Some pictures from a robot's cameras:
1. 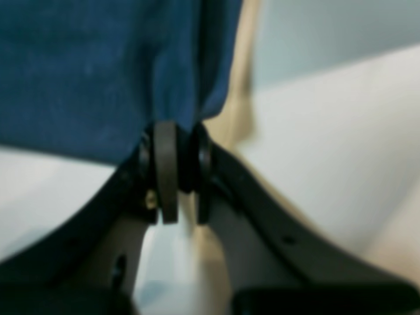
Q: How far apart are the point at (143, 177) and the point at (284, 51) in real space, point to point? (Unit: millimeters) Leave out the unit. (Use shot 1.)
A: 94
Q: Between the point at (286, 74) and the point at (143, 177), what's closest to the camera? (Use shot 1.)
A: point at (143, 177)
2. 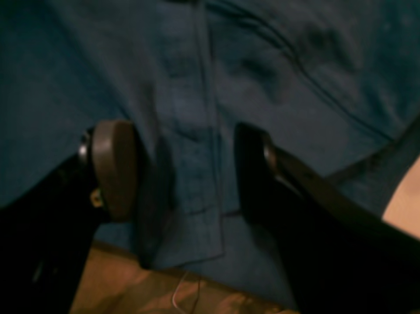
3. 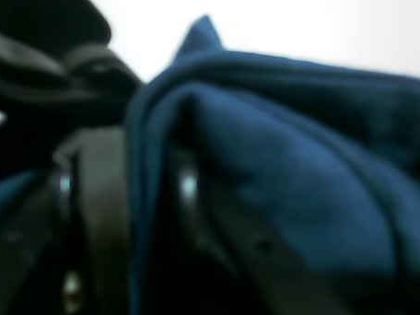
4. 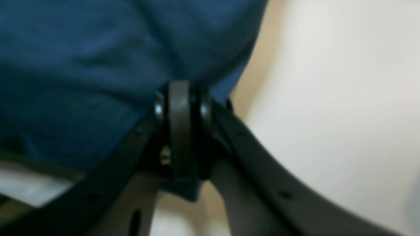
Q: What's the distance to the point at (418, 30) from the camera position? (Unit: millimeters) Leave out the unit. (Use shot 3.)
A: 226
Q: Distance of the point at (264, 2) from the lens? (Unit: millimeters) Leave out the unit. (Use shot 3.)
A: 219
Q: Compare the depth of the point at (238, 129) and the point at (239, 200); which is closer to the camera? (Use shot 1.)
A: point at (239, 200)
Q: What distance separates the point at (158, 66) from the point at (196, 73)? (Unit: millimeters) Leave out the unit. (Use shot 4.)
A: 23
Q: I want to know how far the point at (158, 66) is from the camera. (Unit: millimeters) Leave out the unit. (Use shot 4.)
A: 129
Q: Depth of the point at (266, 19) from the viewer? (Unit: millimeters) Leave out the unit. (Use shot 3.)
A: 218
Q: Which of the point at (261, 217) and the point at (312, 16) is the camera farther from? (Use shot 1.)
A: point at (312, 16)
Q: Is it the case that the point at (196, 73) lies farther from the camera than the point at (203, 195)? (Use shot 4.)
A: No
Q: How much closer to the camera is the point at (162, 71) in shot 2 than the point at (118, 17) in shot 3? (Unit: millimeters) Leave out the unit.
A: 103
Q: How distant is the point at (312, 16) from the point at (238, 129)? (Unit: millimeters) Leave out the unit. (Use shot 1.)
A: 66
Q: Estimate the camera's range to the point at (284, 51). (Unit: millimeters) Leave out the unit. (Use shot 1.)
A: 125
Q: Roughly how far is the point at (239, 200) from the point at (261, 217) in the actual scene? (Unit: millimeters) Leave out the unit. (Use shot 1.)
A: 9
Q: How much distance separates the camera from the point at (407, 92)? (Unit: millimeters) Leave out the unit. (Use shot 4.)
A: 180
